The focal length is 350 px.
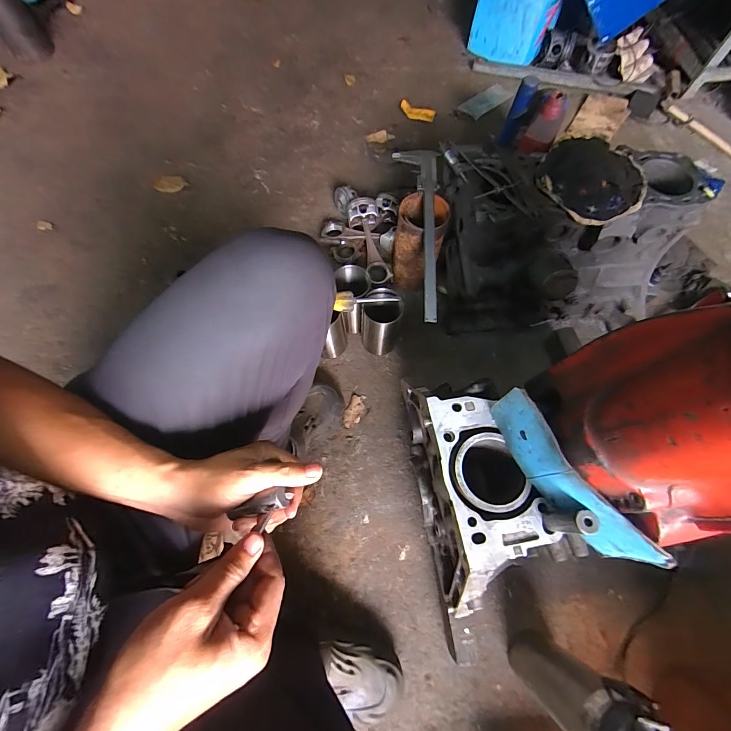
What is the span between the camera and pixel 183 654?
0.676 feet

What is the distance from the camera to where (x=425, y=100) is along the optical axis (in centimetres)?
108.2

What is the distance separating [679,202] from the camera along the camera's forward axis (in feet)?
1.876

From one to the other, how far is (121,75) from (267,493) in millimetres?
1580

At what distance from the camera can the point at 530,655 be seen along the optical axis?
1.703 feet

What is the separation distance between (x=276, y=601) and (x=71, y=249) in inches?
40.69

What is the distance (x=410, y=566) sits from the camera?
2.003 feet

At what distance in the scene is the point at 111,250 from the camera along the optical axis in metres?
0.882

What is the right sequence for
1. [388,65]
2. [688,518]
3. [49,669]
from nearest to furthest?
[49,669], [688,518], [388,65]

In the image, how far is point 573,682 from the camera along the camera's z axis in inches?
16.81

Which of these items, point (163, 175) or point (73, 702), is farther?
point (163, 175)

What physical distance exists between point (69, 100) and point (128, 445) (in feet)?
4.855

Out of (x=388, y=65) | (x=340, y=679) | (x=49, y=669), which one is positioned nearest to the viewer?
(x=49, y=669)

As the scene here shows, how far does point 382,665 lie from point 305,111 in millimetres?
1331

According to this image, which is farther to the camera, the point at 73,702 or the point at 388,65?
the point at 388,65

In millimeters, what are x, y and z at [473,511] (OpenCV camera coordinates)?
(121, 163, 393)

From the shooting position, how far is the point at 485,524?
38.6cm

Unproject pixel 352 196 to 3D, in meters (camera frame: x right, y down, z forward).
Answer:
(-0.030, -0.402, 0.837)

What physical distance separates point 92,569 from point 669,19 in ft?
5.873

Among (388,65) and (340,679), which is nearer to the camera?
(340,679)

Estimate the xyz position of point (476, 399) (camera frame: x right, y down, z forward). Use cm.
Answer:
(14.0, 4.3, 44.2)

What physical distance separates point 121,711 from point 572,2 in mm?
1651

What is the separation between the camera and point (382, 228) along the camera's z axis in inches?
34.03
